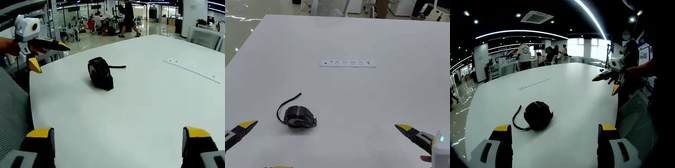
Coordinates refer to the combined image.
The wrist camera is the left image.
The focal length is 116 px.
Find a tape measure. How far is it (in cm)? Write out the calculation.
Pixel: (101, 72)
Opposite edges: (98, 87), (107, 63)
Apparent size = sqrt((107 - 98)**2 + (87 - 63)**2) = 26 px
True size ~ 8.0 cm
Depth = focal length * true size / apparent size = 116 * 8.0 / 26 = 35.7 cm
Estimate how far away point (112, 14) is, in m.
5.502
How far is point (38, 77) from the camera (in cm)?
44.2
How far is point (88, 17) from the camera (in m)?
5.689
